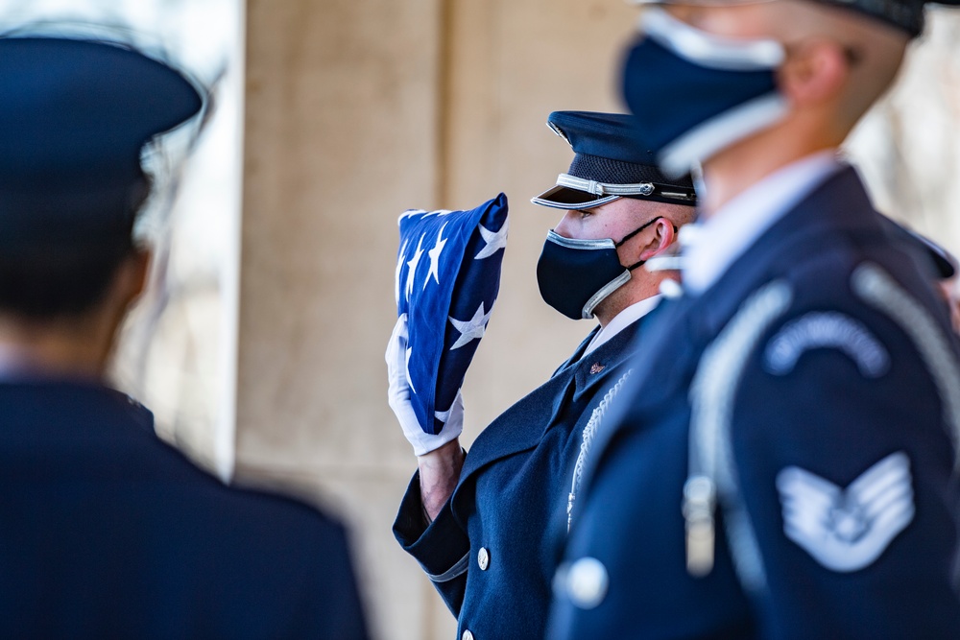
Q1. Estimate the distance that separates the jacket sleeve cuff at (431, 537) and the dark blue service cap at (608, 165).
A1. 517 mm

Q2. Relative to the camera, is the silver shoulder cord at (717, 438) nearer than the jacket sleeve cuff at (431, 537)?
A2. yes

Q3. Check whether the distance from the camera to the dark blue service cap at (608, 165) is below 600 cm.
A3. yes

